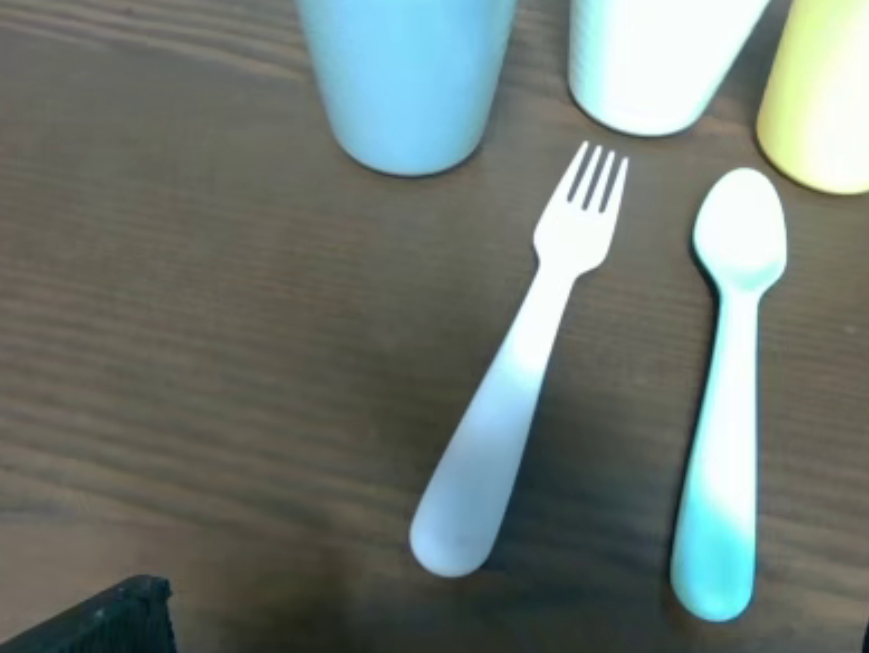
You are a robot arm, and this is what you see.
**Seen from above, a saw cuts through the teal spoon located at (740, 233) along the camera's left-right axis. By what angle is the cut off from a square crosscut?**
12 degrees

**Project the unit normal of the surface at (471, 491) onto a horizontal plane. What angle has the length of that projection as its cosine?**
87 degrees

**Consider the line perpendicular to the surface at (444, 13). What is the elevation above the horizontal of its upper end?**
8 degrees

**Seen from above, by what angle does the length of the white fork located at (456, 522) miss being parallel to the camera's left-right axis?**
67 degrees

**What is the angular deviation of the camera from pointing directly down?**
34 degrees

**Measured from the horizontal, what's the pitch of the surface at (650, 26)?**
81 degrees

